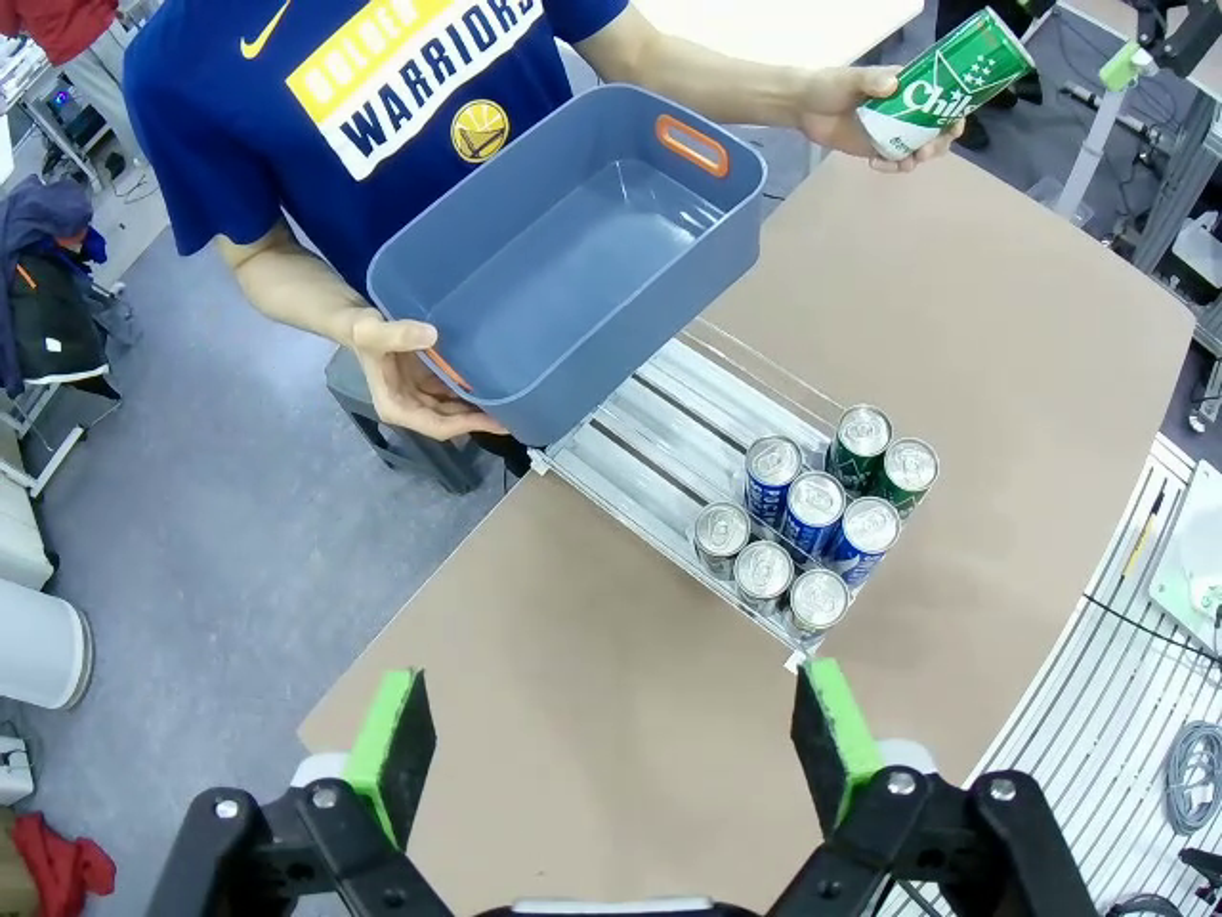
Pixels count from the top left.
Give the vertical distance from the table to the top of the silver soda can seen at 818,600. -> 11.9 cm
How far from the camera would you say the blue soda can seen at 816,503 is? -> 58.2 cm
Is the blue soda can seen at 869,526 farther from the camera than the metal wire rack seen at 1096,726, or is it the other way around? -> the metal wire rack
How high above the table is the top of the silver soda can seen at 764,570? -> 12.2 cm
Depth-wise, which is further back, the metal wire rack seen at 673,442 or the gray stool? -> the gray stool
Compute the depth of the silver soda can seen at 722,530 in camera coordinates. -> 60.9 cm
